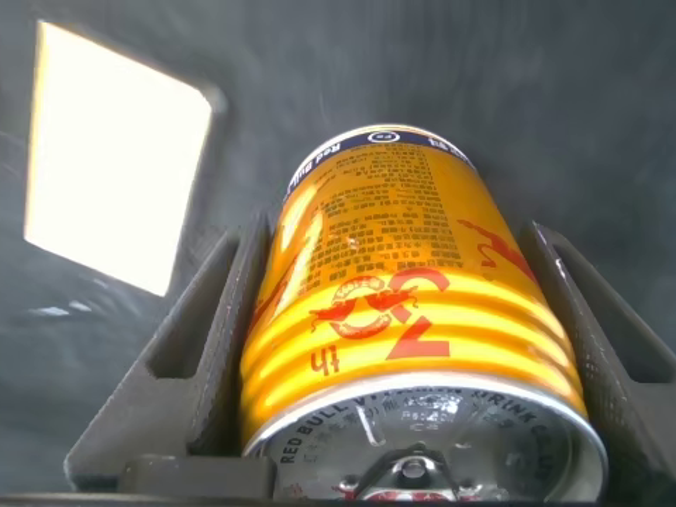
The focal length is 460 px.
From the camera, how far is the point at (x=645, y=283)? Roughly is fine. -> 20cm
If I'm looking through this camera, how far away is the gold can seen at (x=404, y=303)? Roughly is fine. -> 8cm
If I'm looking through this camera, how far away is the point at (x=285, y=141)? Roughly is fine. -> 19cm
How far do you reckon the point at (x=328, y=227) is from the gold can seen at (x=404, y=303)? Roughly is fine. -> 3cm
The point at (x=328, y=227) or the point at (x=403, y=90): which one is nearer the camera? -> the point at (x=328, y=227)
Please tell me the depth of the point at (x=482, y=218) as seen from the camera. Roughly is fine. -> 11cm
